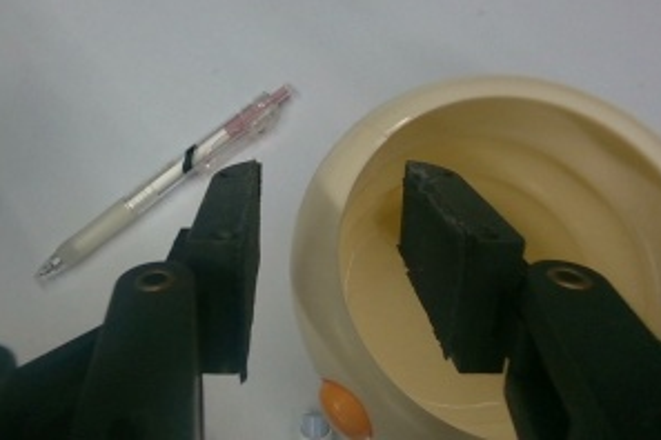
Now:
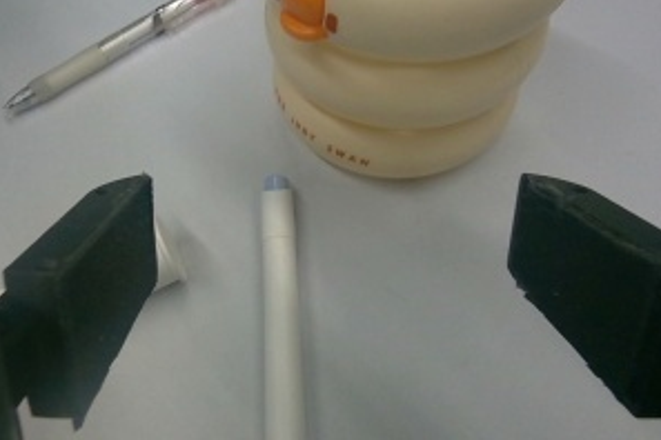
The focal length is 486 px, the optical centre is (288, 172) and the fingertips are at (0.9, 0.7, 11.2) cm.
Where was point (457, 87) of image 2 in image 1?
out of view
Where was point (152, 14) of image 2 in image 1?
[182, 159]
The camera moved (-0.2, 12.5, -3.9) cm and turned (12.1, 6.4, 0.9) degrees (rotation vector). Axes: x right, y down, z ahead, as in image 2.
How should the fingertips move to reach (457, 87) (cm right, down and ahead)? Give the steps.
In image 1: out of view, so can't triangulate
Depth: about 15.0 cm
Right of the camera = (x - centre x) * depth / focal length = (457 - 288) * 15.0 / 486 = 5.2 cm
Down from the camera = (y - centre y) * depth / focal length = (87 - 172) * 15.0 / 486 = -2.6 cm
From the fingertips = (right, down, depth) - fingertips = (5.2, -2.6, 15.0) - (0.9, 0.7, 11.2) = (4.3, -3.3, 3.8) cm
Would closing now pinch that exact spot? no
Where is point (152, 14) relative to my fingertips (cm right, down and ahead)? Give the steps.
In image 1: (182, 159)
Lens distortion: small
Corrected for the turn = (182, 159) rotated by (-12.1, -6.4, -0.9) degrees = (121, 266)
Parallax in y = 266 - 14 = 252 px
Pixels from centre = 266 - 172 = 94 px
Depth = (focal length * move down - pixels from centre * move ahead) / parallax = (486 * 12.5 - 94 * (-3.9)) / 252 = (6075 - (-366.6)) / 252 = 6441.6 / 252 = 25.6 cm
Right of the camera = (x - centre x) * depth / focal length = (152 - 288) * 25.6 / 486 = -7.2 cm
Down from the camera = (y - centre y) * depth / focal length = (14 - 172) * 25.6 / 486 = -8.3 cm
From the fingertips = (right, down, depth) - fingertips = (-7.2, -8.3, 25.6) - (0.9, 0.7, 11.2) = (-8.1, -9.0, 14.4) cm
Would closing now pinch that exact spot? no
